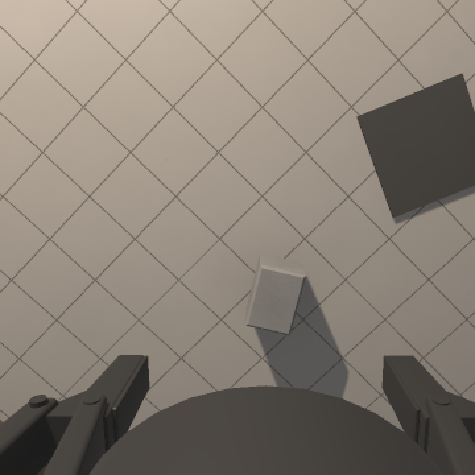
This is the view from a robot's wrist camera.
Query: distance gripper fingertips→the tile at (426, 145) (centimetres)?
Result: ~17.6 centimetres
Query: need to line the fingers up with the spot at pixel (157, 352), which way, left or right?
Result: left
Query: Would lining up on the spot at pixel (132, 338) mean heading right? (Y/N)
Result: N
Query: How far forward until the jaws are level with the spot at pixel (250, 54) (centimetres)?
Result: ~12.3 centimetres
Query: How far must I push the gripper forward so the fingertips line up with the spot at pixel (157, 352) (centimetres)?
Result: ~12.1 centimetres
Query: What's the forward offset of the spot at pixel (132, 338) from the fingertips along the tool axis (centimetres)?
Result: ~12.1 centimetres
